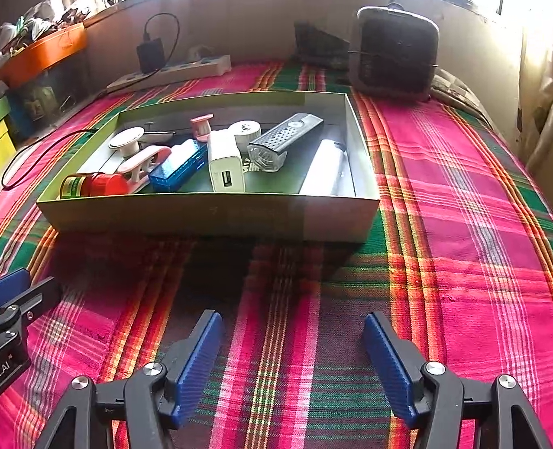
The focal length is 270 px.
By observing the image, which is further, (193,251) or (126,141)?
(126,141)

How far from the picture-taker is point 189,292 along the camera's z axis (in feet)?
0.436

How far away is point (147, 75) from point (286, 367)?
0.528m

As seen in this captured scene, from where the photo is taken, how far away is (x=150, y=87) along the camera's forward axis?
41.8 cm

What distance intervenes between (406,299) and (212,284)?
0.336 feet

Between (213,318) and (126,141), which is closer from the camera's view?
(213,318)

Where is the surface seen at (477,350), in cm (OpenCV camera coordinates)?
(10.4, 6.3, 9.7)

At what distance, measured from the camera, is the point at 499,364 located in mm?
89

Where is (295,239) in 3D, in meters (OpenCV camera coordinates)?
(0.010, 0.009, 0.150)

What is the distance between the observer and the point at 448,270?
13.2cm

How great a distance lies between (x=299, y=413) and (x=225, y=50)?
1.935ft

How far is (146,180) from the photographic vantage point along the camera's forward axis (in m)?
0.187

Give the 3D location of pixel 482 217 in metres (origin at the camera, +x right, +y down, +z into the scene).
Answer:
(0.159, -0.010, 0.161)

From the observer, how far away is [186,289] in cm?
13.4

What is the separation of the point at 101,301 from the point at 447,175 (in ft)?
0.908

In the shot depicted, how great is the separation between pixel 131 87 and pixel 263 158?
0.425 metres

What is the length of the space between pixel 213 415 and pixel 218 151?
5.60 inches

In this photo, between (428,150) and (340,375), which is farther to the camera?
(428,150)

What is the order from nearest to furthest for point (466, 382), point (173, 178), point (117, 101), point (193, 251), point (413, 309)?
1. point (466, 382)
2. point (413, 309)
3. point (193, 251)
4. point (173, 178)
5. point (117, 101)

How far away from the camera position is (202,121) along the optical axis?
0.675 feet

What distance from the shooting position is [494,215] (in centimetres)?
16.3

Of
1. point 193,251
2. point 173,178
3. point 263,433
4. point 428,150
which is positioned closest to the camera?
point 263,433

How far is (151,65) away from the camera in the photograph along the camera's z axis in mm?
410
